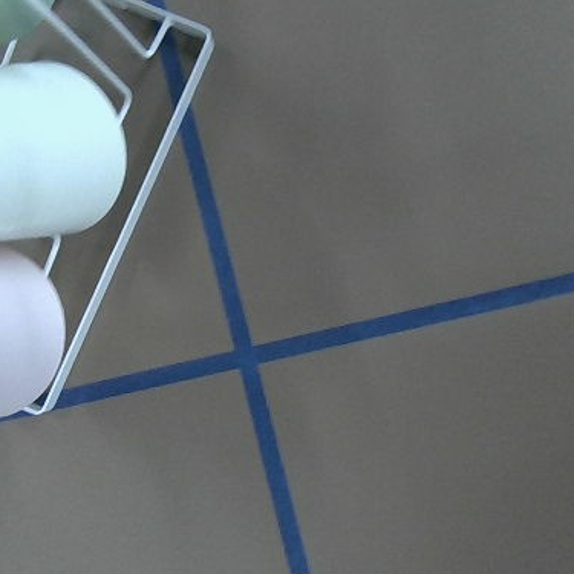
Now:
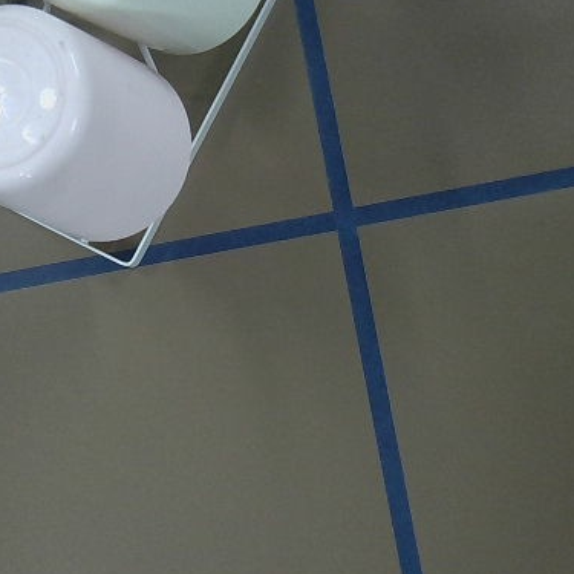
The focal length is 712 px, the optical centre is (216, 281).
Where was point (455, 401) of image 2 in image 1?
[358, 533]
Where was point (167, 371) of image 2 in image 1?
[84, 511]
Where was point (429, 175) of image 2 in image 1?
[321, 312]
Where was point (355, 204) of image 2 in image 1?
[255, 342]
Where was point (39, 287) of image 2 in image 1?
out of view
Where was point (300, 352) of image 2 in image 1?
[208, 489]
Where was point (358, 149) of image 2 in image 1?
[254, 289]
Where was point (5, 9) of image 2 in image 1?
out of view
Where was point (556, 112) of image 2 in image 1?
[440, 246]
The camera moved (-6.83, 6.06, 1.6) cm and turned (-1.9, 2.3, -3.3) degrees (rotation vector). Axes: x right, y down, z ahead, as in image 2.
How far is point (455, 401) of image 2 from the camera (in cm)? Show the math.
Same point in image 1: (358, 533)
Lens distortion: small
Corrected for the turn = (358, 533) rotated by (1.9, -2.3, 3.3) degrees = (313, 512)
Disparity in x = 313 - 455 = -142 px
Pixels from centre = 313 - 216 = 97 px
Depth = (focal length * move right - pixels from centre * move ahead) / disparity = (712 * (-6.83) - 97 * 1.6) / (-142) = (-4862.96 - 155.2) / (-142) = -5018.16 / (-142) = 35.3 cm
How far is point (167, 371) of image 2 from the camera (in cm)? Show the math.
Same point in image 1: (84, 511)
Lens distortion: small
Corrected for the turn = (84, 511) rotated by (1.9, -2.3, 3.3) degrees = (43, 478)
Disparity in x = 43 - 167 = -124 px
Pixels from centre = 43 - 216 = -173 px
Depth = (focal length * move right - pixels from centre * move ahead) / disparity = (712 * (-6.83) - (-173) * 1.6) / (-124) = (-4862.96 - (-276.8)) / (-124) = -4586.16 / (-124) = 37.0 cm
